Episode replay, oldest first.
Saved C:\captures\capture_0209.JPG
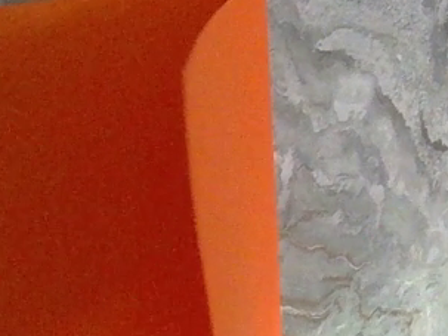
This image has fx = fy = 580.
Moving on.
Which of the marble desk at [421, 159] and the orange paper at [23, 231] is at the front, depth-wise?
orange paper
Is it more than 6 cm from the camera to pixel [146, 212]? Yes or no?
Yes.
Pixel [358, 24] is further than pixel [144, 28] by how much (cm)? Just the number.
7.4
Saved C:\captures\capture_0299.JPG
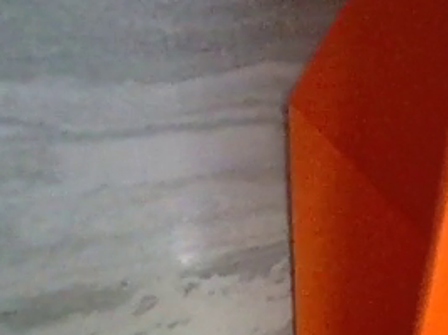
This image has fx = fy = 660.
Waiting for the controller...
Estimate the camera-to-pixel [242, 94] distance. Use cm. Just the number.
7.2
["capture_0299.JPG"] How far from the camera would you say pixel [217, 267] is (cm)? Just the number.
7.4
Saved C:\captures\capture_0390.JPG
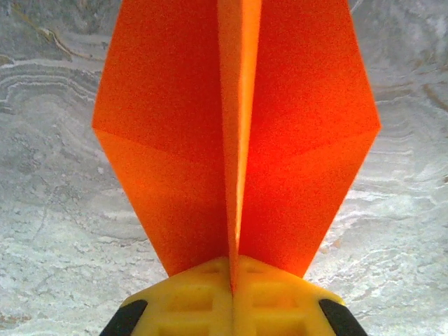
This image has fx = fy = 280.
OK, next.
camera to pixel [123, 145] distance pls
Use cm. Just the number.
7.8
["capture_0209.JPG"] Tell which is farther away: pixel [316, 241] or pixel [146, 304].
pixel [316, 241]
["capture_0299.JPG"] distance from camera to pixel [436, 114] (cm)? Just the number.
7.6
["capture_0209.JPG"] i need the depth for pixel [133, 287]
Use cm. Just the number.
10.2
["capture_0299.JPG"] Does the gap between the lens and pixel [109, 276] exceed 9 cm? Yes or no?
No.
